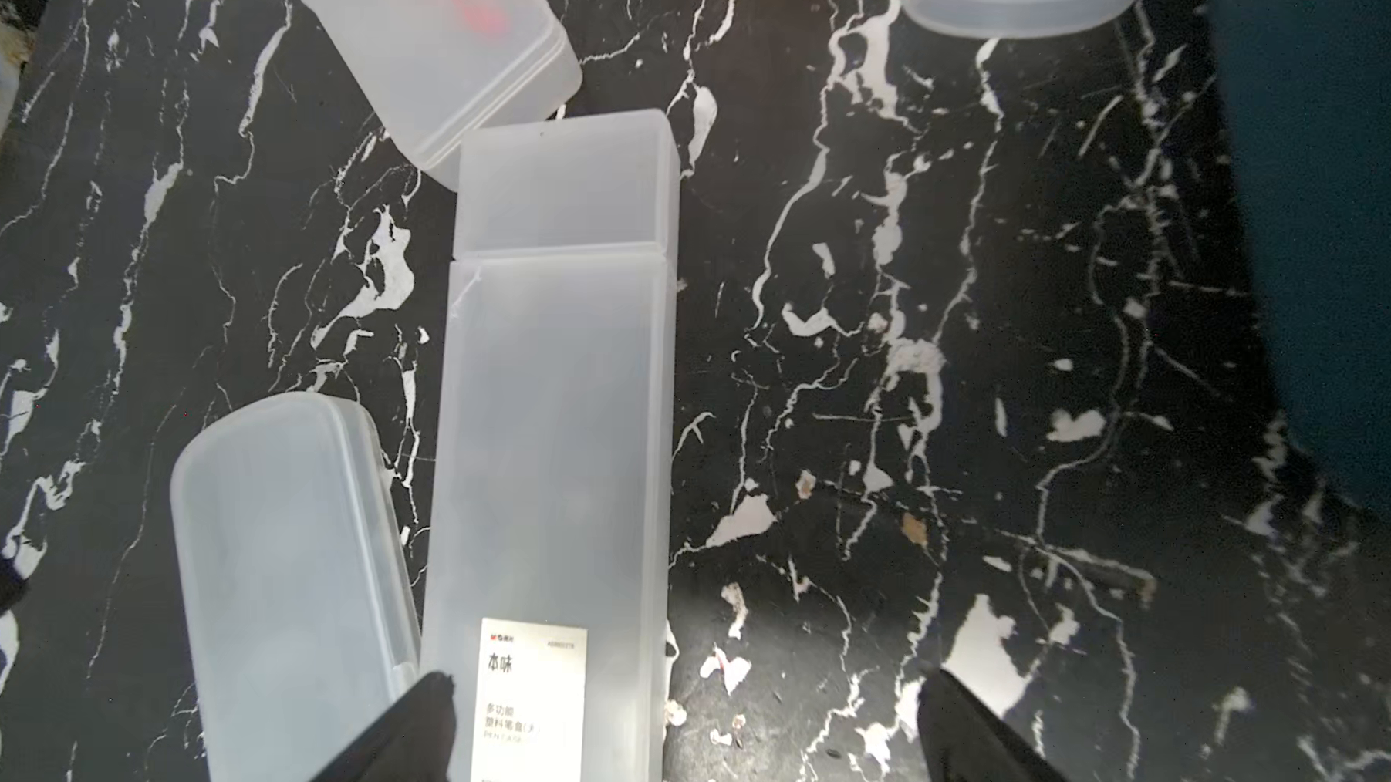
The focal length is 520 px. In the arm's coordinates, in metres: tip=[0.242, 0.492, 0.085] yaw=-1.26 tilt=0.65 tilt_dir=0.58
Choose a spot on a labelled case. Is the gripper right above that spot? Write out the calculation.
Labelled case: at (556, 453)
Where the gripper would land: (732, 616)
Gap right in the picture ≈ -0.048 m
Gap up in the picture ≈ 0.044 m
Picture right, in the arm's axes = (cos(yaw), sin(yaw)) = (cos(-1.26), sin(-1.26)) = (0.306, -0.952)
Picture up, in the arm's axes = (-sin(yaw), cos(yaw)) = (0.952, 0.306)
Move = gap right × picture right + gap up × picture up = -0.048 × (0.306, -0.952) + 0.044 × (0.952, 0.306) = (0.027, 0.059) m
Target = tip + move = (0.242, 0.492) + (0.027, 0.059) = (0.269, 0.551) m
Distance to move = √(0.027² + 0.059²) = 0.065 m
Lined up (within 0.02 m)? 0.065 ≥ 0.02, so no
